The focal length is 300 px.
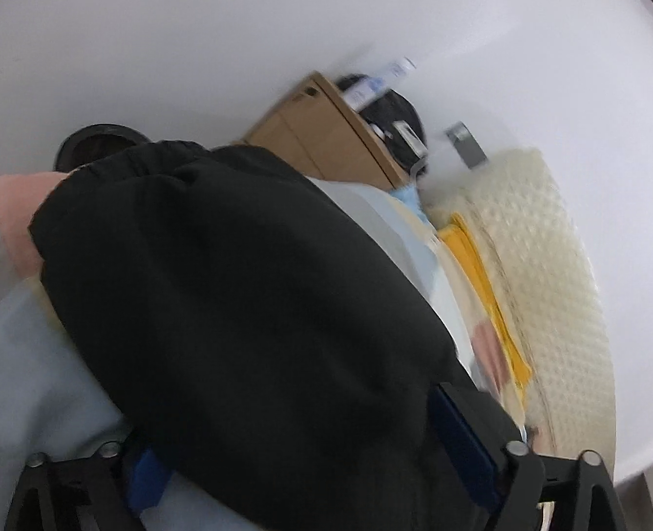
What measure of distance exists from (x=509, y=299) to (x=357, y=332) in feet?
3.29

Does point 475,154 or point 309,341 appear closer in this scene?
point 309,341

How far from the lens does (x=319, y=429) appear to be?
0.08 m

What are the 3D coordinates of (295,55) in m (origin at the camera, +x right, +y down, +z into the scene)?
(-0.069, -0.516, 0.599)

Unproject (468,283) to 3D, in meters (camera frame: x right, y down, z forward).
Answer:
(0.316, 0.033, 0.613)

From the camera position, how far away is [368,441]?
3.20 inches

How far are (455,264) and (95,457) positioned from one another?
2.194 feet

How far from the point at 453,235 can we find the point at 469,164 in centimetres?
47.5

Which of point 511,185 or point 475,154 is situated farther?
point 475,154

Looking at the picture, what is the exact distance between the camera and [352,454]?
3.06 inches

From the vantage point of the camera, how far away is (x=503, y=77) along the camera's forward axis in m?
0.84

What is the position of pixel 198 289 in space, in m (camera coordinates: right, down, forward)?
(-0.036, 0.006, 0.078)

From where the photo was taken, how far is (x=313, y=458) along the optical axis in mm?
73

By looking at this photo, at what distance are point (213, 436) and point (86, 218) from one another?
0.235 ft

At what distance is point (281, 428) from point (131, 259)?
6.2 cm

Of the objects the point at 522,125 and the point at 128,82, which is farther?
the point at 522,125

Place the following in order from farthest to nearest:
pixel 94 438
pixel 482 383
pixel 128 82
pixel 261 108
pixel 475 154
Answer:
pixel 475 154 > pixel 261 108 > pixel 482 383 > pixel 128 82 > pixel 94 438

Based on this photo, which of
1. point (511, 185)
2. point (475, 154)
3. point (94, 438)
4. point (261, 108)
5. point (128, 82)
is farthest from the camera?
point (475, 154)

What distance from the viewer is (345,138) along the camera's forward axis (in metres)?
0.71

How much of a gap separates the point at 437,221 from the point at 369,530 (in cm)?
95.3

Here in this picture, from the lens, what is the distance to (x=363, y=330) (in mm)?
93

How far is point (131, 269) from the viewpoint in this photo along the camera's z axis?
0.223 ft

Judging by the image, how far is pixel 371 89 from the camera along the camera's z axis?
681 millimetres
